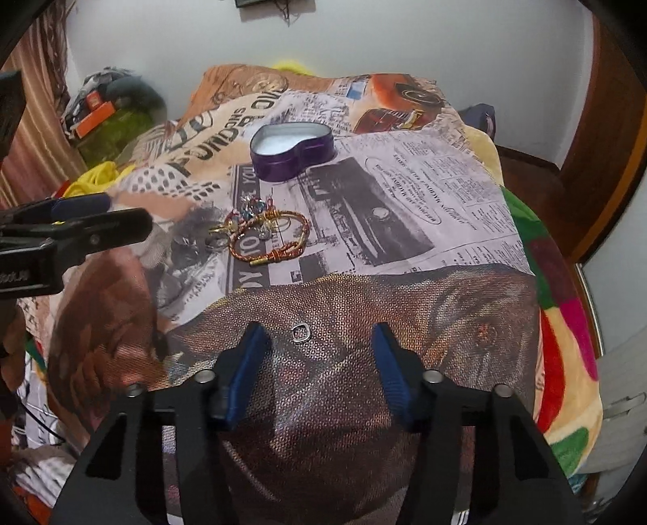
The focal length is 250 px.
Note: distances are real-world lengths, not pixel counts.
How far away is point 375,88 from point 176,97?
1426 millimetres

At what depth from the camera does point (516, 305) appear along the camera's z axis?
12.4cm

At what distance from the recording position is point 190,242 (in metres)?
0.181

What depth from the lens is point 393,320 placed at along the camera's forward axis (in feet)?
0.423

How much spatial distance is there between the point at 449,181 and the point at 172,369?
283mm

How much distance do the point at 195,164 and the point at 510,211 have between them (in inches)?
14.31

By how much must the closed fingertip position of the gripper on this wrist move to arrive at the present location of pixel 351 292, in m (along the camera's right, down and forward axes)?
(0.019, -0.022, 0.013)

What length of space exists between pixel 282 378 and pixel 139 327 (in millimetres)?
94

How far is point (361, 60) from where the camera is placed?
1.005m

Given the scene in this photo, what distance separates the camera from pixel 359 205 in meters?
0.199

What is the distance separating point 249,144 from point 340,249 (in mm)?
241

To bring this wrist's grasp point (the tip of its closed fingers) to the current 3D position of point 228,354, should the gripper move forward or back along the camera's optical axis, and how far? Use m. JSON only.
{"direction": "back", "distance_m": 0.038}

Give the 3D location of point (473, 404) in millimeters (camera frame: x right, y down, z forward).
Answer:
(52, 45, 61)

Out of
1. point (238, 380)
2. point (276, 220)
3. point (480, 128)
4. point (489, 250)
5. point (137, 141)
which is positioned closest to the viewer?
point (238, 380)

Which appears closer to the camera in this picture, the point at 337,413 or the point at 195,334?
the point at 337,413

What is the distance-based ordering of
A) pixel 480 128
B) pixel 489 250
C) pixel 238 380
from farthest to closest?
pixel 480 128, pixel 489 250, pixel 238 380

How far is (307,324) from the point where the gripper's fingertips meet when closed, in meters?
0.009

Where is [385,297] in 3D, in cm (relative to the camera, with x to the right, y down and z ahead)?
(4.0, 1.7, 13.7)

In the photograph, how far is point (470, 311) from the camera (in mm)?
126

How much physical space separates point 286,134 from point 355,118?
0.119 meters

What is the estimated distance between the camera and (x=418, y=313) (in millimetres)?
129

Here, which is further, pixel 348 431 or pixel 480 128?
pixel 480 128

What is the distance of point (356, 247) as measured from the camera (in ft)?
0.545

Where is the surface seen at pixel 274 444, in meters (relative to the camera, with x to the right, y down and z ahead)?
(-0.018, 0.079, 0.089)

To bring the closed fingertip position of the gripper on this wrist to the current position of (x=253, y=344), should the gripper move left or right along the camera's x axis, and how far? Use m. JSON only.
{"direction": "left", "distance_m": 0.028}

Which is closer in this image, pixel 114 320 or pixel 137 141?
pixel 114 320

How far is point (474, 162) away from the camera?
0.260 meters
